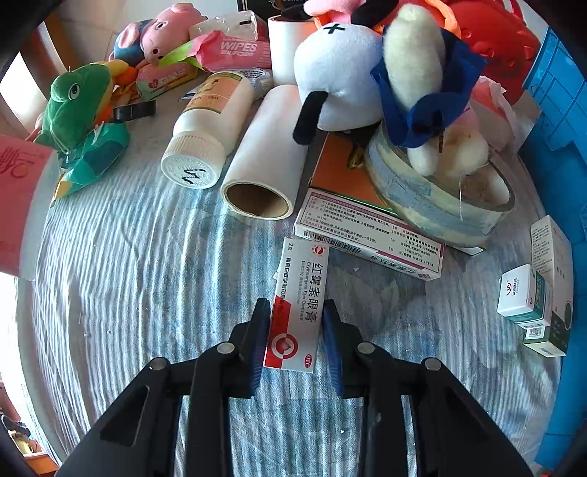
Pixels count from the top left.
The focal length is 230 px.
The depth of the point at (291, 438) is 105 millimeters.
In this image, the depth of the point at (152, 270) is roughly 142 millimeters.
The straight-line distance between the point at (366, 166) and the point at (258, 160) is 72 millimeters.
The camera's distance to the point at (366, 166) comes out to 139 millimeters.
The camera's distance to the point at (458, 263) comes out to 142 millimeters.
